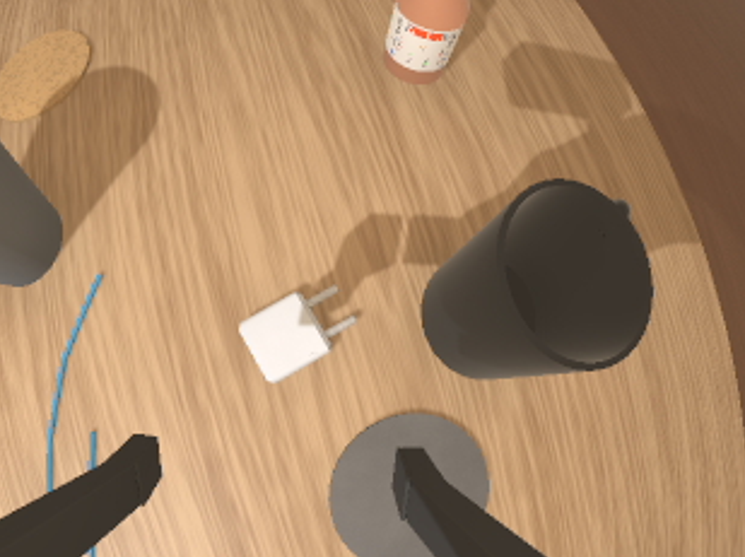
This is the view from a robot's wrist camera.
- the coaster at (x=39, y=75) forward offset from fingertips along the approach axis (millimeters): 179
- the plug offset from fingertips along pointing direction (millimeters): 107
- wrist-cam TCP alignment to the coaster at (x=370, y=488) (millimeters; count right and up as positive): 41, -67
- the mug at (x=553, y=285) side relative to gripper (left/right): right
- L/R of the coaster at (x=39, y=75) w.r.t. gripper: left
